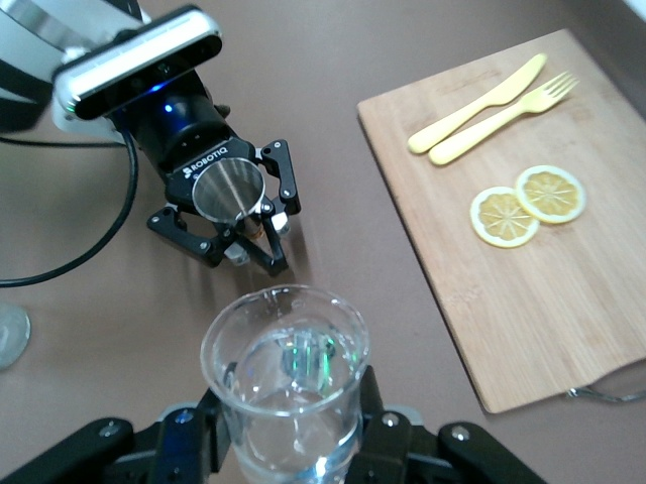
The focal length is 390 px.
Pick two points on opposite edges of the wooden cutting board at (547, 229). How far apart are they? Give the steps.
Physical size ≈ 32.3 cm
Edges: (477, 60), (607, 373)
Size in pixels = √((607 − 477)² + (373 − 60)²) = 339 px
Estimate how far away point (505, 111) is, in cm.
37.9
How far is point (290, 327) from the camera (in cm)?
14.8
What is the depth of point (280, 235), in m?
0.278
